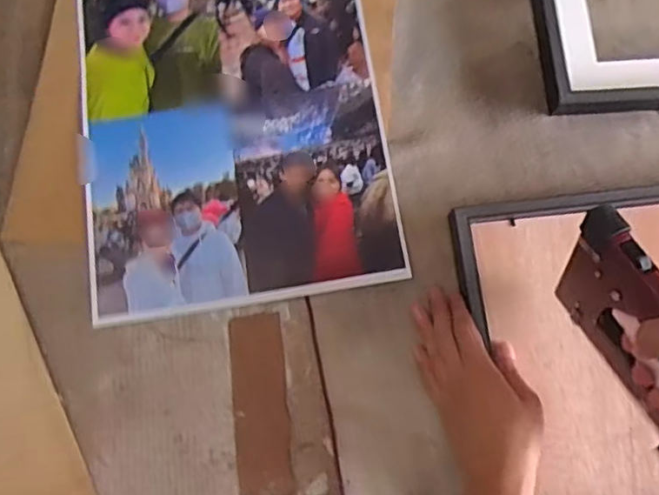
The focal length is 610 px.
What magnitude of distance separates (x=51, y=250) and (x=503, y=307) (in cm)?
42.2

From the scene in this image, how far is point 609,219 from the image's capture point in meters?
0.44

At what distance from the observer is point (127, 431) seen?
21.99 inches

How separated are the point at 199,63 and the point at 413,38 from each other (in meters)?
0.22

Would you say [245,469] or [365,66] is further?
[365,66]

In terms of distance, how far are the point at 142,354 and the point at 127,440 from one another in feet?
0.25

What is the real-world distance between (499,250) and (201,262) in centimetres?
27.9

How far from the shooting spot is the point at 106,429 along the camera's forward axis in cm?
56.2

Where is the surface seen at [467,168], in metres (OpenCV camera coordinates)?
(0.133, -0.077, 0.588)

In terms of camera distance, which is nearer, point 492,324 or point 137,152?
point 492,324

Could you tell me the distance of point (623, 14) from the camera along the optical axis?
62.2cm

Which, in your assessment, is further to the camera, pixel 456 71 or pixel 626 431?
pixel 456 71

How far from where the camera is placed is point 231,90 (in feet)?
2.03

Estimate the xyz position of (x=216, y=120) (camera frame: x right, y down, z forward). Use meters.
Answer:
(-0.114, -0.129, 0.615)

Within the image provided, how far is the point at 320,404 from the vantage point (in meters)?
0.56

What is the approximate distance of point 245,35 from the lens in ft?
2.07

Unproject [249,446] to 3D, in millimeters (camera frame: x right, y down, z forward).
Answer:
(-71, 177, 554)

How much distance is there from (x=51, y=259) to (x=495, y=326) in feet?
1.35

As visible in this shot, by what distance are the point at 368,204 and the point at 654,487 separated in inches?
13.48

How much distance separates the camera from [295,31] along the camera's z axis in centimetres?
63.1

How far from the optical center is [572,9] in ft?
1.99
